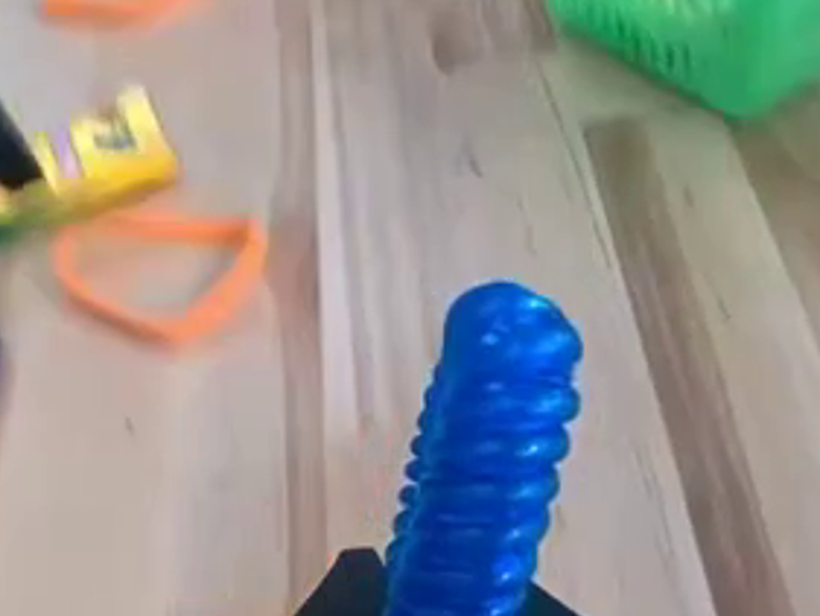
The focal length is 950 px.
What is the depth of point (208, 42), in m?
0.368
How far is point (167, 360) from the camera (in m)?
0.278
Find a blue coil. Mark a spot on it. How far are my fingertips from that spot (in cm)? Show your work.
Where the fingertips would meet: at (438, 583), depth ≈ 10.9 cm
Blue coil: at (497, 398), depth ≈ 7.4 cm
Forward = object depth - fingertip depth = 7.4 - 10.9 = -3.5 cm
Right of the fingertips ≈ 0.1 cm
Down from the fingertips ≈ -2.0 cm
Straight-line distance = √(forward² + right² + down²) = √((-3.5)² + 0.1² + (-2.0)²) = 4.0 cm
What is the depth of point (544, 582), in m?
0.222
